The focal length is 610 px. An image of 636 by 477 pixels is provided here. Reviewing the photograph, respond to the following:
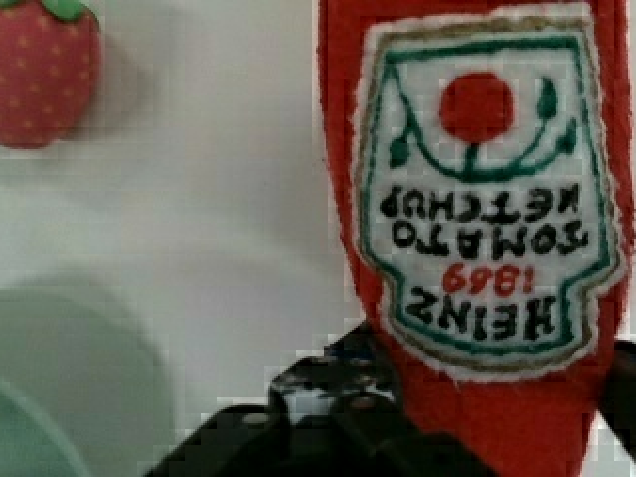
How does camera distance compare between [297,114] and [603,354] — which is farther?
[297,114]

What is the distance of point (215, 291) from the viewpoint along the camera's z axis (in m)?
0.223

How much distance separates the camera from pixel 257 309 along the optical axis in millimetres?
223

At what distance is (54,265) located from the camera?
0.229 metres

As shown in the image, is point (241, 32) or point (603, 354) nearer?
point (603, 354)

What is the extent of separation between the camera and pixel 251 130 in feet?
0.739

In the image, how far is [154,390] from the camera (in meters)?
0.223

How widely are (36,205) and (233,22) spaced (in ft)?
0.318

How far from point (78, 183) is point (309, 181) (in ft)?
0.273

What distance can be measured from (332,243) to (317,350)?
0.039m

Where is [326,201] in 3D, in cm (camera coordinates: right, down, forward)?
(0.3, -1.3, 22.3)

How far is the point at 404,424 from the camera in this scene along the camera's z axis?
0.103 metres

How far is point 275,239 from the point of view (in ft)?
0.734

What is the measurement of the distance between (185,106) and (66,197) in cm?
5.4

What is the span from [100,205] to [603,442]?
0.199m

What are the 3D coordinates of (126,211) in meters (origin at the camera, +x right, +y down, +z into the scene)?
(-0.069, -0.010, 0.227)

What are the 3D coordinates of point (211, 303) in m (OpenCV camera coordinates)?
(-0.038, 0.023, 0.223)

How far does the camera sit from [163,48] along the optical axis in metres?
0.227

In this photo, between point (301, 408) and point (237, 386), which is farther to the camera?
point (237, 386)

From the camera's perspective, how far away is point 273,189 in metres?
0.224

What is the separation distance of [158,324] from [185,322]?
10mm
